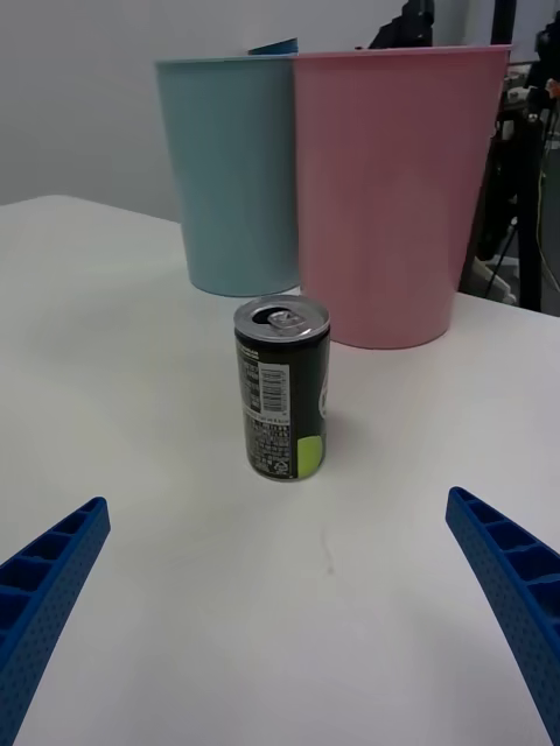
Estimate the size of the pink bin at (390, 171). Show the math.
Physical size ≈ 21.9 cm
Endpoints: (401, 50), (409, 345)
Size in pixels = √((409 − 401)² + (345 − 50)²) = 295 px
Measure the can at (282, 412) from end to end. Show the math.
Physical size ≈ 11.1 cm
Endpoints: (282, 295), (282, 479)
Size in pixels = 479 − 295 = 184 px
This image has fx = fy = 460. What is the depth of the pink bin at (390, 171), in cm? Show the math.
Depth = focal length × physical size ÷ size in pixels = 460 × 21.9 ÷ 295 = 34.1 cm
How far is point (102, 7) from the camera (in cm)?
136.3
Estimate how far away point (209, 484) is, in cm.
28.6
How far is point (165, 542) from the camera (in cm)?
25.2
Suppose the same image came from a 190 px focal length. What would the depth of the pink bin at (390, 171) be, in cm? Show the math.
Depth = focal length × physical size ÷ size in pixels = 190 × 21.9 ÷ 295 = 14.1 cm
